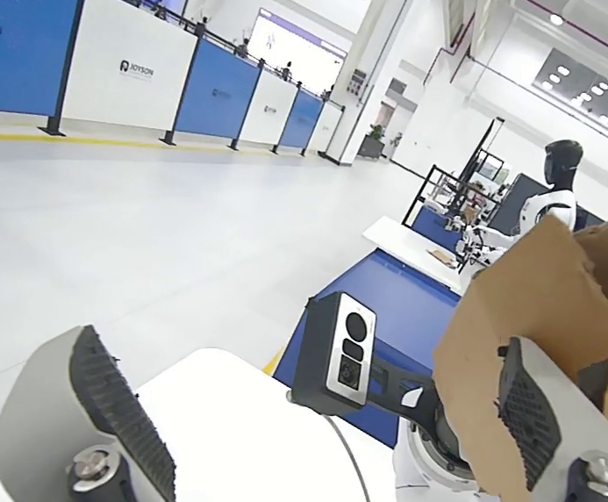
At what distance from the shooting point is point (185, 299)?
2165mm

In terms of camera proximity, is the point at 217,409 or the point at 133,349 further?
the point at 133,349

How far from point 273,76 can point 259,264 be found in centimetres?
360.8

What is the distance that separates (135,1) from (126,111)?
86.9cm

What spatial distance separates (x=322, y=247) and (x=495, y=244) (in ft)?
5.946

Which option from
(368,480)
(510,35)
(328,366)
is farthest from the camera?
(510,35)

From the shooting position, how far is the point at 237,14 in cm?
682.0

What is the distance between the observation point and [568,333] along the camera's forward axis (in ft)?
0.355

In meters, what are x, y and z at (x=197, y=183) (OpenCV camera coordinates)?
(-0.913, -0.568, 3.946)

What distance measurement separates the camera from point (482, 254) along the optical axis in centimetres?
211.3

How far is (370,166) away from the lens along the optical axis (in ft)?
24.899

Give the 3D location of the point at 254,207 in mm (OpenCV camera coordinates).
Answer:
(-435, -381, 4012)

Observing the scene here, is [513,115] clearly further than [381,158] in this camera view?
No

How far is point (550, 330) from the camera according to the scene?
11.3cm

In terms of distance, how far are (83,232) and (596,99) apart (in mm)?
7280

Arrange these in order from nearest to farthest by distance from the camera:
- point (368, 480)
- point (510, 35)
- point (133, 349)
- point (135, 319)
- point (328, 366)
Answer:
point (328, 366)
point (368, 480)
point (133, 349)
point (135, 319)
point (510, 35)

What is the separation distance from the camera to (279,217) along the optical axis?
4098 millimetres

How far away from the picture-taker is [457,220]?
2893 mm

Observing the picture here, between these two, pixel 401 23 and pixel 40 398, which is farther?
pixel 401 23

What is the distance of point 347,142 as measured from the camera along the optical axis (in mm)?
6730

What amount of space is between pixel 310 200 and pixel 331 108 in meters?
2.532

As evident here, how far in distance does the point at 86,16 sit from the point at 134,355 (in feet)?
9.682

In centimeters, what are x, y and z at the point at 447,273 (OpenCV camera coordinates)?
(77.4, 11.2, 222.9)
